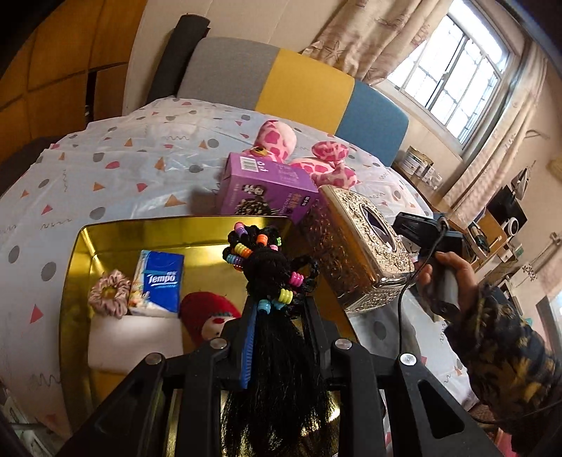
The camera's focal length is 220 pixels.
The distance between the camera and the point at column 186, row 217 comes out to 0.230 m.
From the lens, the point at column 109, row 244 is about 0.202 m away.
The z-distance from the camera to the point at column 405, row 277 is 0.234 m.
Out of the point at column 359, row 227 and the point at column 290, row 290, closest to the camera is the point at column 290, row 290.
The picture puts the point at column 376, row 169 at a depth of 0.694 m.
